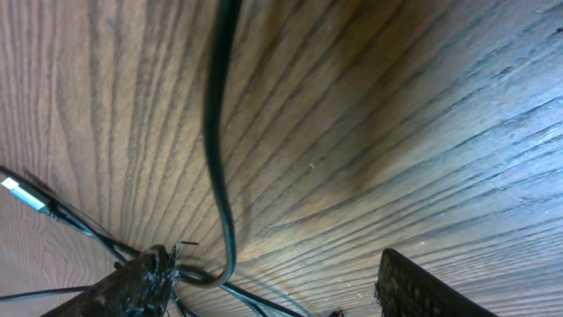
[request] Could you tell me how far to the left or right the silver-tipped plug at pixel (18, 189) is from the fingers, in millimeters? Digits only. Count left as positive.
[reply] +177
[request] how much further does the gripper need to advance to be level with the silver-tipped plug at pixel (18, 189)
Measure in millimeters. Digits only.
[reply] 92
